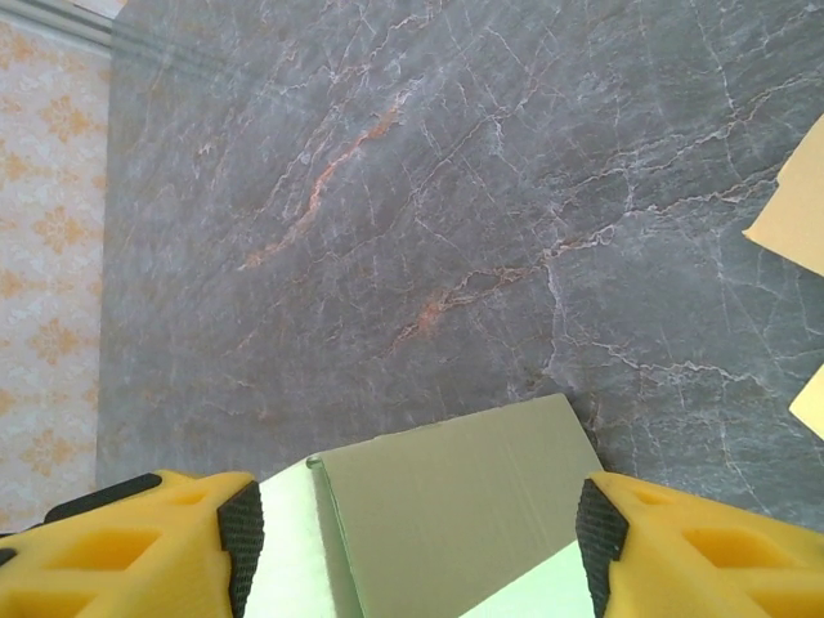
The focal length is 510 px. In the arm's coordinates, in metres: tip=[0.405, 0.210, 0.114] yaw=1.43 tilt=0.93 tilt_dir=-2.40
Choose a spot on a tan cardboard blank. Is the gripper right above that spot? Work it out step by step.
Tan cardboard blank: pixel (456, 505)
Going straight down, the gripper lands at: (634, 431)
Gap right in the picture: about -0.013 m
Gap up in the picture: about -0.011 m
Picture right, in the arm's axes = (cos(yaw), sin(yaw)) = (cos(1.43), sin(1.43)) = (0.140, 0.990)
Picture up, in the arm's axes = (-sin(yaw), cos(yaw)) = (-0.990, 0.140)
Move = gap right * picture right + gap up * picture up = -0.013 * (0.140, 0.990) + (-0.011) * (-0.990, 0.140) = (0.009, -0.014) m
Target = tip + move = (0.405, 0.210) + (0.009, -0.014) = (0.414, 0.196) m
Length of the move = sqrt(0.009^2 + (-0.014)^2) = 0.017 m
Lined up (within 0.02 m)? 0.017 < 0.02, so yes
